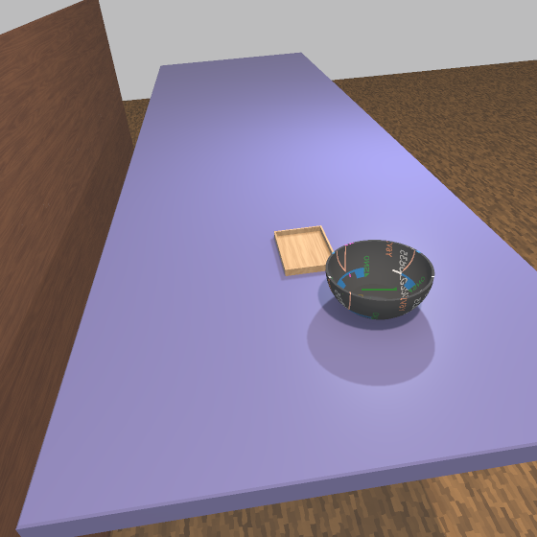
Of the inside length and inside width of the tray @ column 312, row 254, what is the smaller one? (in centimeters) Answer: 7 cm
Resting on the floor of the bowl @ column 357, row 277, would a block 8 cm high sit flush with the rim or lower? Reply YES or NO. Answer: NO
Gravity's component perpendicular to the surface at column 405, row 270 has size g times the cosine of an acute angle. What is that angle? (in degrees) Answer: 59°
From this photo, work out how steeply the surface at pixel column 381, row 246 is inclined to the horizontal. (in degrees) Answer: 83°
